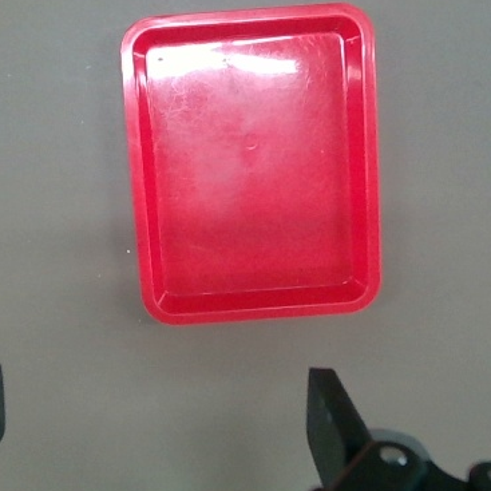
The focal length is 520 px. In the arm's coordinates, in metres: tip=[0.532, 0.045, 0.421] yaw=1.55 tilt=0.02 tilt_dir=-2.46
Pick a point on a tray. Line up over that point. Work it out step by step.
Tray: pixel (252, 102)
Going straight down, the gripper lands at: (187, 207)
Error right in the image: about 0.073 m
Error up in the image: about 0.116 m
Image right, in the arm's axes = (cos(yaw), sin(yaw)) = (cos(1.55), sin(1.55)) = (0.021, 1.000)
Image up, in the arm's axes = (-sin(yaw), cos(yaw)) = (-1.000, 0.021)
Move = error right * image right + error up * image up = 0.073 * (0.021, 1.000) + 0.116 * (-1.000, 0.021) = (-0.114, 0.075) m
Goal = tip + move = (0.532, 0.045) + (-0.114, 0.075) = (0.418, 0.120) m
Distance to move = sqrt((-0.114)^2 + 0.075^2) = 0.136 m
Already lined up (within 0.02 m)? 0.136 >= 0.02, so no
